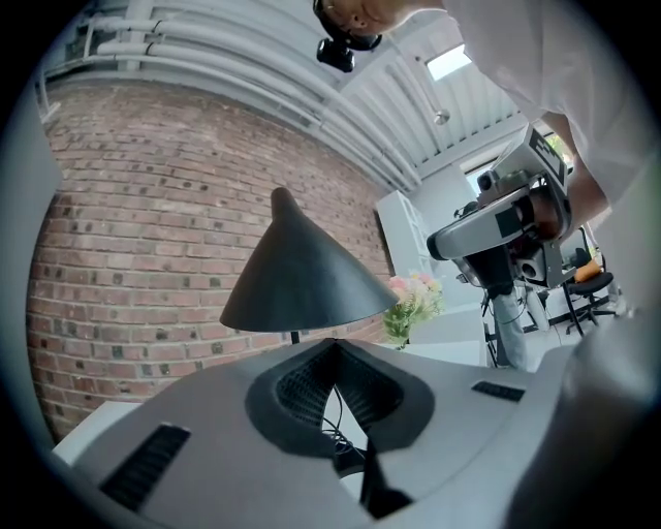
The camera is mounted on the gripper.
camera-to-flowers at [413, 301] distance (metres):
0.31
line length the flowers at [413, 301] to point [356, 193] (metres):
1.65
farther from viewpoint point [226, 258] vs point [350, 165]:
point [350, 165]
